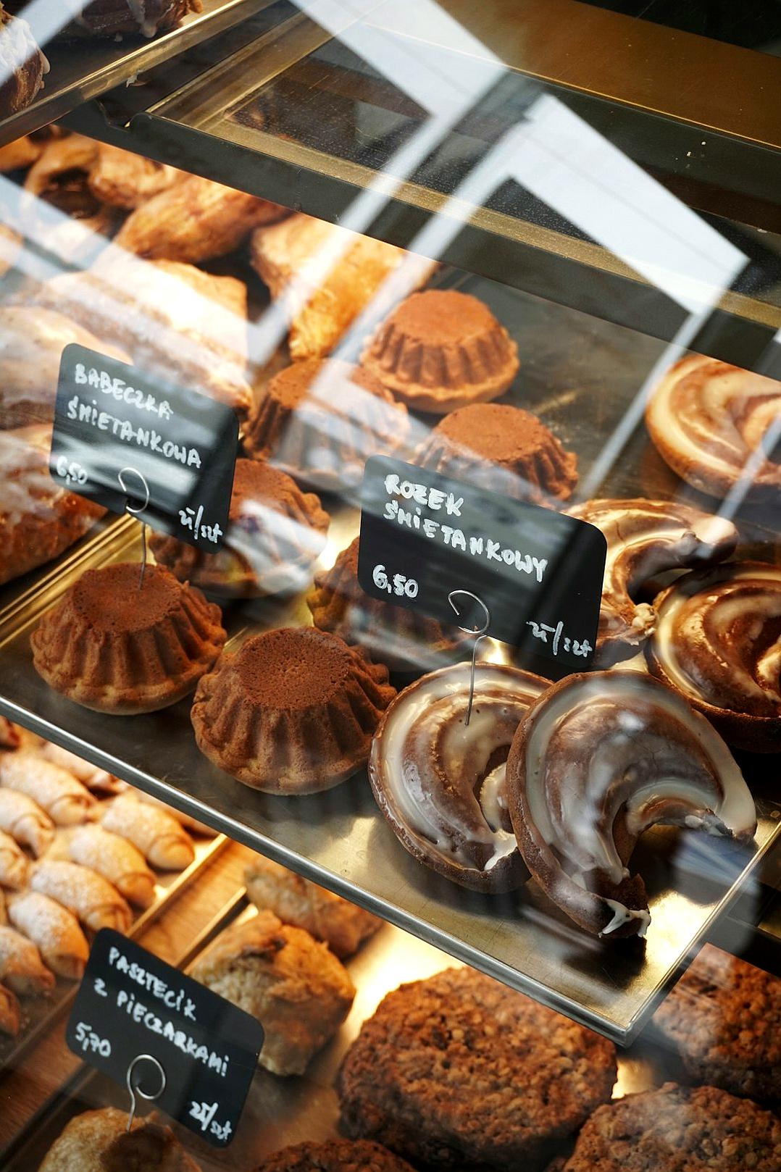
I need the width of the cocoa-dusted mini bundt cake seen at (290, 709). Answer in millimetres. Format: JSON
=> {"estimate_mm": 77}
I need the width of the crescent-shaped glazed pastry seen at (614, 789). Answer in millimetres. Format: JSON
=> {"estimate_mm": 87}
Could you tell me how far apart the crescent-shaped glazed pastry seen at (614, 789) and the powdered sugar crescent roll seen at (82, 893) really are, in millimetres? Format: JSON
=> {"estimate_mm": 374}
